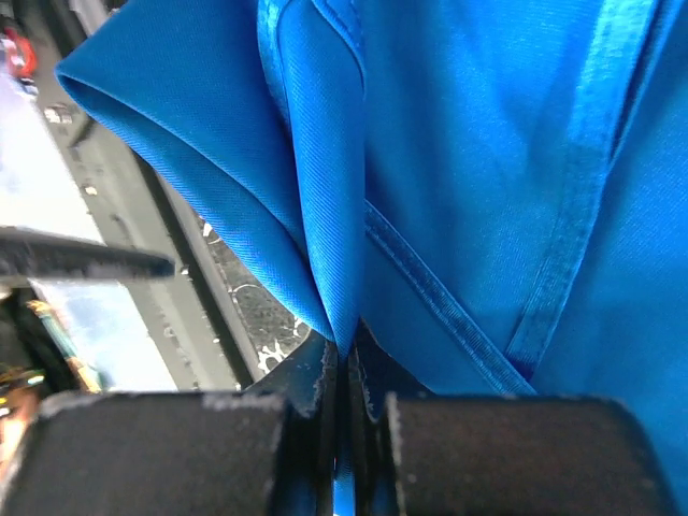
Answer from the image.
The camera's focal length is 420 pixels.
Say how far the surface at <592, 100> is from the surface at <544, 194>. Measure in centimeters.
~2.4 cm.
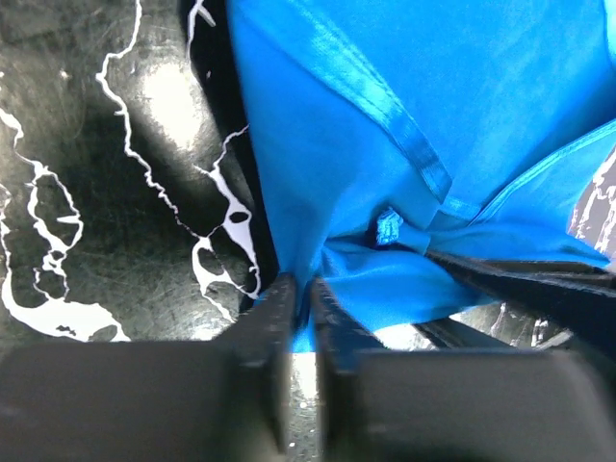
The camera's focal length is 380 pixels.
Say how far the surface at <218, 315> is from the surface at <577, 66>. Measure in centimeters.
~22.6 cm.
